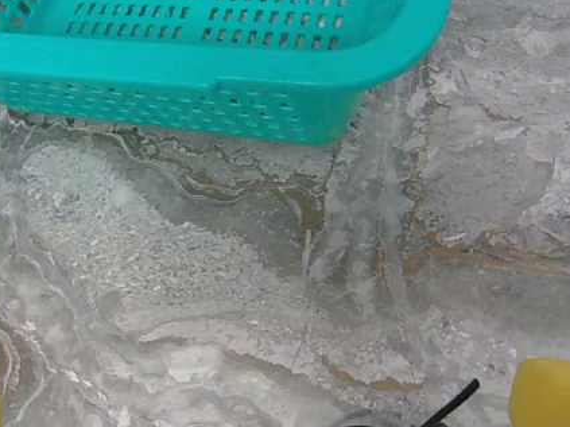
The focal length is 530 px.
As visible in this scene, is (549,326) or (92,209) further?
(92,209)

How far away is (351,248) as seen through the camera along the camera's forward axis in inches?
9.32

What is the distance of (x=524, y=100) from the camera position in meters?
0.25

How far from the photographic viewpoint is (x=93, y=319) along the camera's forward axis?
0.24 metres

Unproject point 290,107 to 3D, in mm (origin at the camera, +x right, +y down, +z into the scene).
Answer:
(2, -41, 201)

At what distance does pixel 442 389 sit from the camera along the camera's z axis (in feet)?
0.69

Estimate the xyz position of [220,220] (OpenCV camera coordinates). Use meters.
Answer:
(-0.031, 0.003, 0.250)

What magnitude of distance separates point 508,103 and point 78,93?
7.86 inches

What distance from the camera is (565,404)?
0.276 feet

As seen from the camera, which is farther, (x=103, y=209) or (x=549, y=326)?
(x=103, y=209)

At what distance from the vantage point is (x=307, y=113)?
20.5 cm

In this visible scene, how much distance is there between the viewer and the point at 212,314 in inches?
9.18

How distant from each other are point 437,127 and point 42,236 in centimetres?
20.2

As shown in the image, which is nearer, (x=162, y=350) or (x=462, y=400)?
(x=462, y=400)

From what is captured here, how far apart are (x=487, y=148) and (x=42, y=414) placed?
232 millimetres

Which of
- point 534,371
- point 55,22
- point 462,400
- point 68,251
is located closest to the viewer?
point 534,371

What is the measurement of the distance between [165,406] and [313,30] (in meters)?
0.20

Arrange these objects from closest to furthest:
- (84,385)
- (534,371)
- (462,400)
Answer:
(534,371), (462,400), (84,385)

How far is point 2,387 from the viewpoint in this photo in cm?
23.2

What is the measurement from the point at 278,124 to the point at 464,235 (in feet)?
0.31

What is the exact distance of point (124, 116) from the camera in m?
0.25

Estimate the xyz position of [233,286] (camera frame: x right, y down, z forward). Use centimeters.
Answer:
(-2.3, 3.2, 23.7)

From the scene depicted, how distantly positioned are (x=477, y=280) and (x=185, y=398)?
131 millimetres
